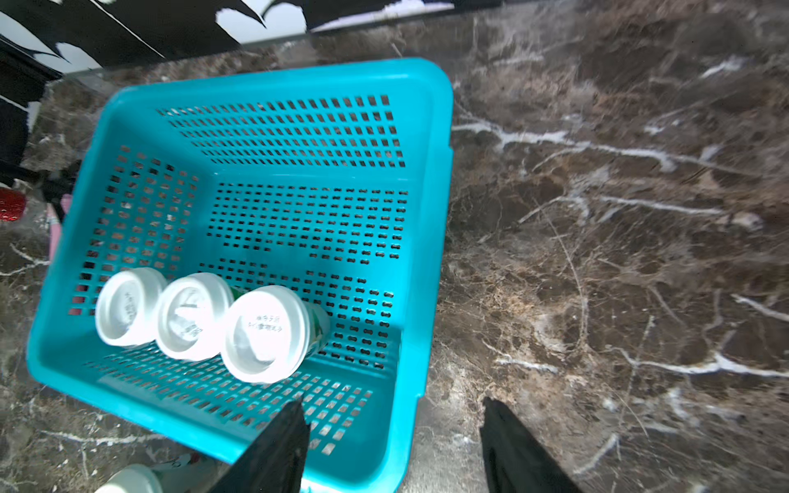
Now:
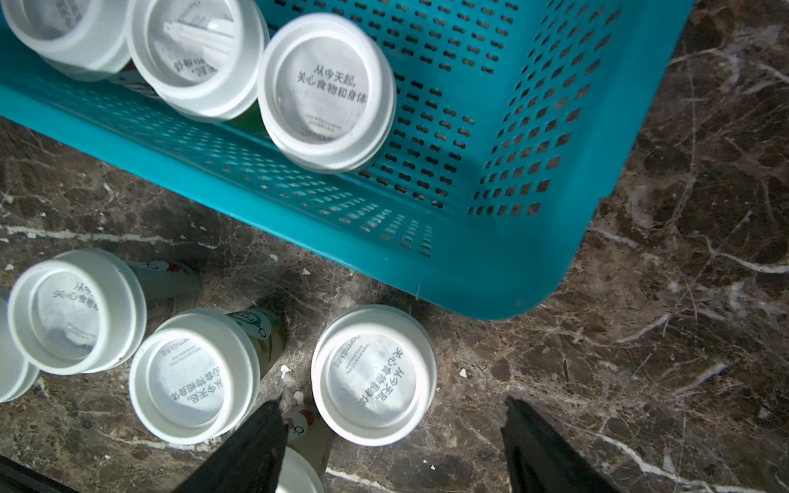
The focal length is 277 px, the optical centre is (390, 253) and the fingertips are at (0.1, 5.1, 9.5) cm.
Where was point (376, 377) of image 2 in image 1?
out of view
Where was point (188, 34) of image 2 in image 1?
[187, 312]
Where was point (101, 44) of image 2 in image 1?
[144, 329]
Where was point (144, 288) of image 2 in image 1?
[165, 490]
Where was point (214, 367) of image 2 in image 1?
out of view
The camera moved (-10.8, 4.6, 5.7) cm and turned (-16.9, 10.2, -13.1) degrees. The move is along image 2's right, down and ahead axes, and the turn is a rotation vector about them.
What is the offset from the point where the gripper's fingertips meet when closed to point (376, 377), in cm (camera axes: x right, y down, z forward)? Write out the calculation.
Match in image 1: out of view, so can't triangulate
Depth ≈ 15.9 cm
Right of the camera ≈ -0.8 cm
Down from the camera ≈ 6.7 cm
Offset = (right, down, depth) - fingertips = (-0.8, 6.7, 15.9) - (0.1, 5.1, 9.5) = (-0.9, 1.6, 6.4) cm
Between the fingers? no
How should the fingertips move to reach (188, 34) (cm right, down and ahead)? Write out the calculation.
Match in image 1: (187, 312)
Lens distortion: small, but non-square pixels can throw off triangulation
Depth ≈ 15.0 cm
Right of the camera ≈ -11.0 cm
Down from the camera ≈ -11.1 cm
Offset = (right, down, depth) - fingertips = (-11.0, -11.1, 15.0) - (0.1, 5.1, 9.5) = (-11.1, -16.2, 5.5) cm
Between the fingers? no
